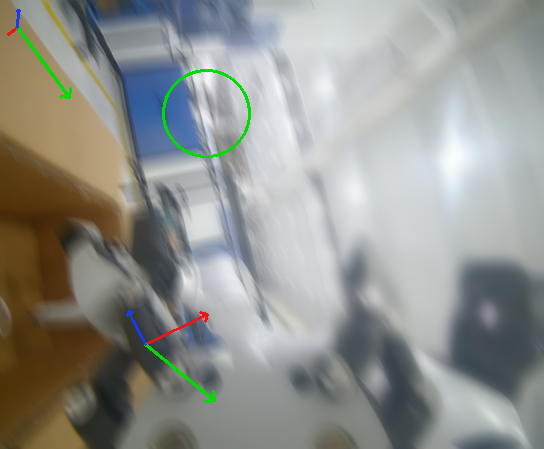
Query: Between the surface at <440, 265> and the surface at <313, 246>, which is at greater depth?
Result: surface at <313, 246>
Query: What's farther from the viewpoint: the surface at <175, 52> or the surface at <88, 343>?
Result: surface at <175, 52>
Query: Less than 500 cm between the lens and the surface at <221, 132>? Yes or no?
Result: no
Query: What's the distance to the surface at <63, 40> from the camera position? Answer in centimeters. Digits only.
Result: 159
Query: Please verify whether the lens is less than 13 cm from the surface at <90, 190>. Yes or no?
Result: no
